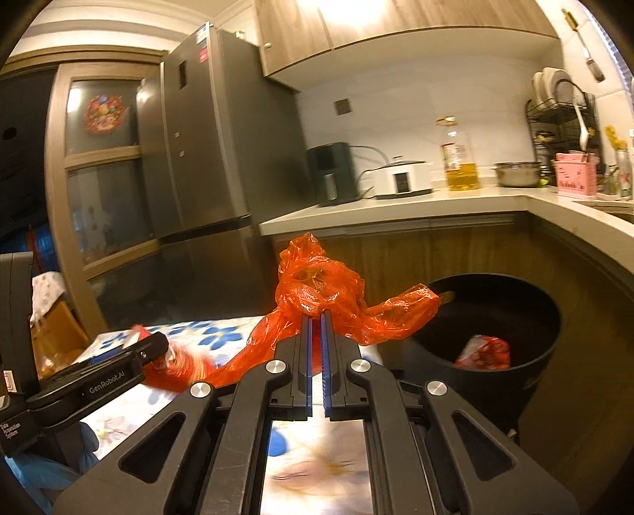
Which is closest to the camera between the spot at (333,366) and the spot at (391,248)? Format: JSON

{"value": "spot at (333,366)"}

Which is closest to the camera between the spot at (172,125) and the spot at (137,286)? Format: JSON

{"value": "spot at (172,125)"}

Which is closest to the camera between the spot at (220,68) and the spot at (503,325)? Format: JSON

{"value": "spot at (503,325)"}

how far is it the spot at (503,325) to the spot at (344,252)
Report lengths in m. Roughly is fine. Format: JSON

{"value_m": 0.62}

The spot at (391,248) and the spot at (172,125): distance (m)? Roughly is fine. Format: JSON

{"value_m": 1.08}

Where along the depth axis is the spot at (344,252), counting from the camera (m)? Roughly is fine. Format: JSON

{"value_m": 0.87}

how far apart the spot at (137,286) and the spot at (220,68)
Report lengths in m. Roughly is fine. Format: JSON

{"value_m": 1.20}

